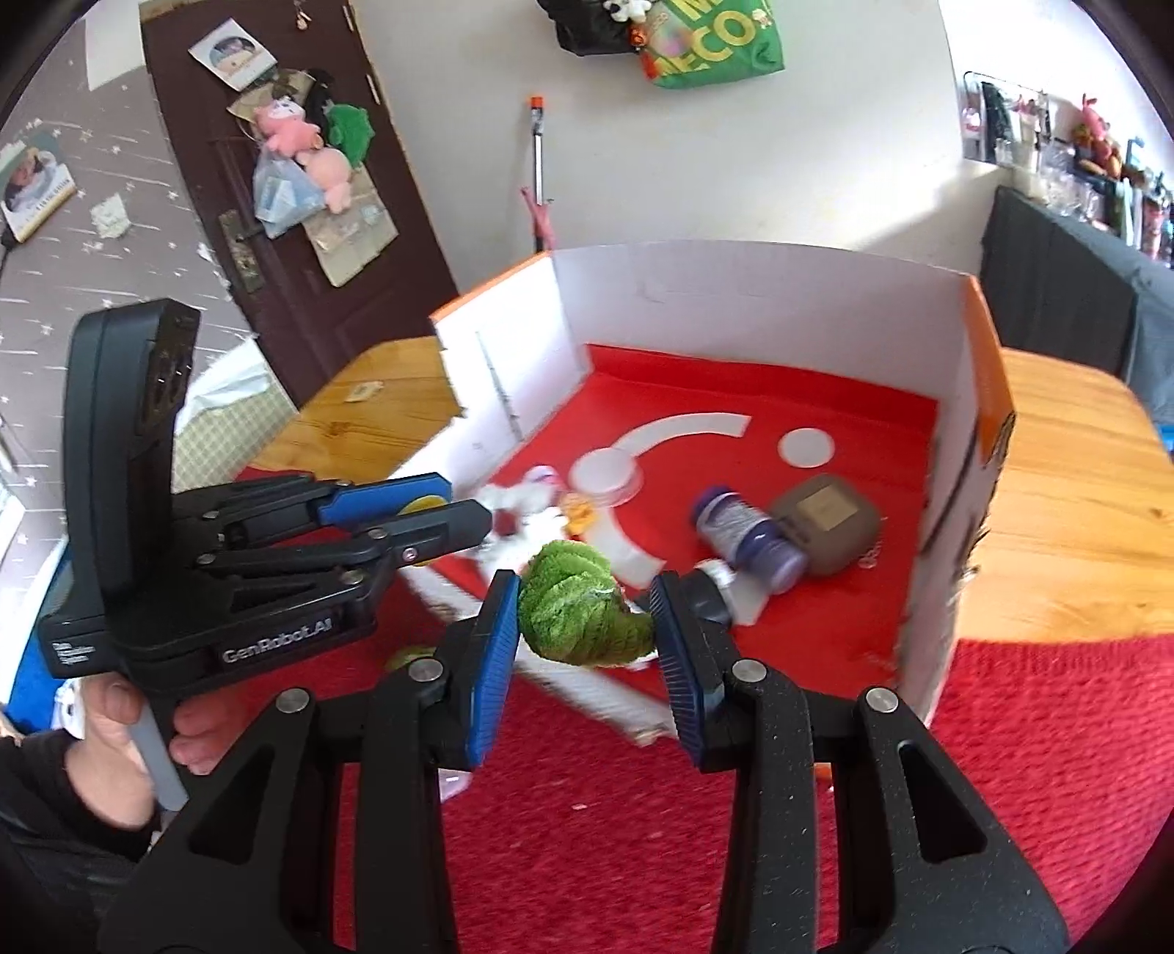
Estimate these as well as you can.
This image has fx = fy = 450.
Query: which direction in depth does the purple bottle travel to get to the box at (580,346): farther from the camera or closer to it?
Result: farther
Query: Would the purple bottle turn out too wide for fingers spreading to 5.3 centimeters? True or false?
Result: false
Query: Up or down in the image: which way must the purple bottle move to reach the box at (580,346)?
Result: up
